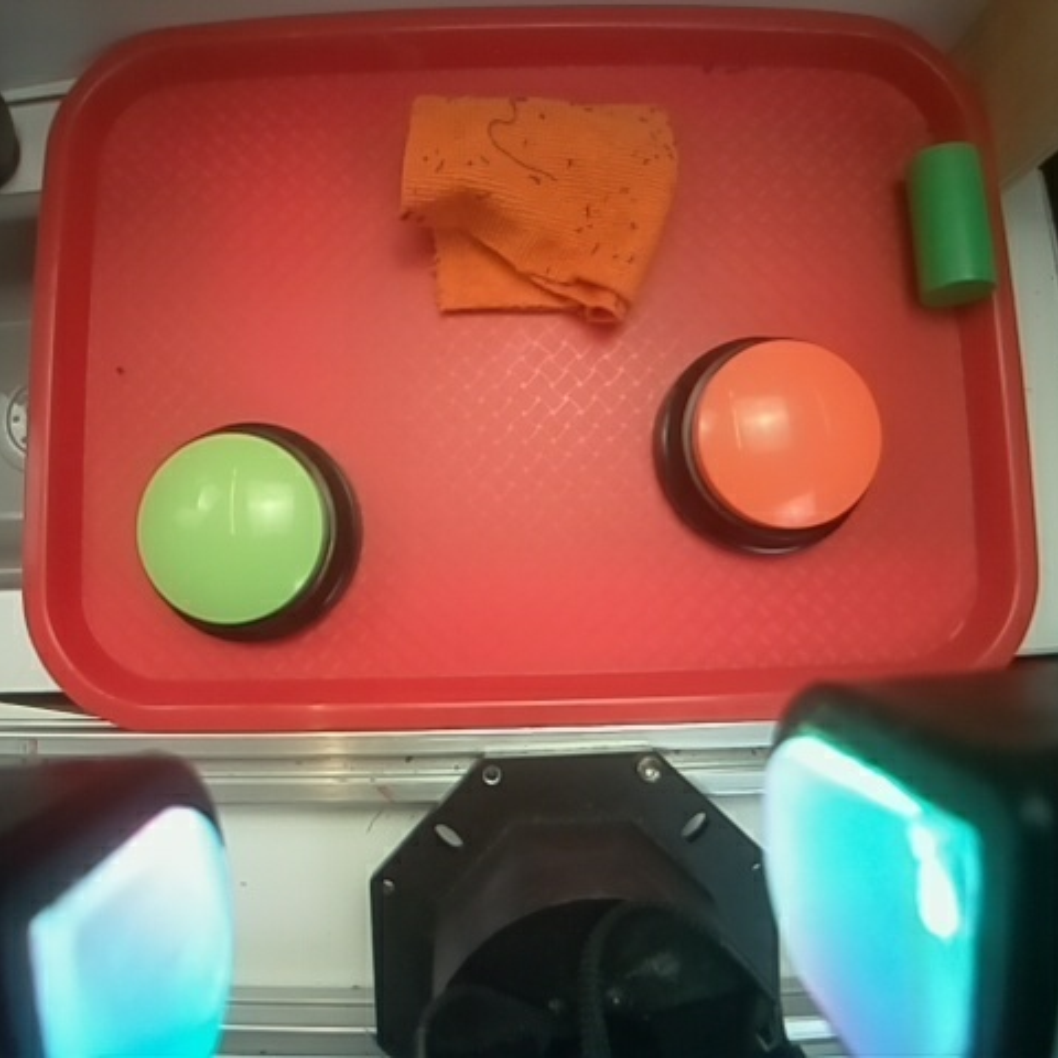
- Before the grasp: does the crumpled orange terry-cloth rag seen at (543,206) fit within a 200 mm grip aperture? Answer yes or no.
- Yes
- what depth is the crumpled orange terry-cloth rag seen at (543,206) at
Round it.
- 28 cm
